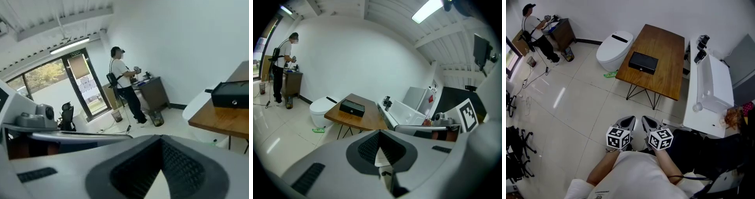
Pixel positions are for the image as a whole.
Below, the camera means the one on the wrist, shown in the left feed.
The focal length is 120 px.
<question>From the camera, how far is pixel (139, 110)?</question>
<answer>230.3 centimeters</answer>
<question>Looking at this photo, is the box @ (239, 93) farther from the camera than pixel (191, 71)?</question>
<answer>Nope</answer>
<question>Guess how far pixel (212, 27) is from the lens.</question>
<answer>87.0 centimeters</answer>
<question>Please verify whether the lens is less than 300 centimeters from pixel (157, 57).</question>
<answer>Yep</answer>
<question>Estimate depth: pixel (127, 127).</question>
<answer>257.5 centimeters</answer>
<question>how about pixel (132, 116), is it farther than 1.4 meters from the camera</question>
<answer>Yep</answer>
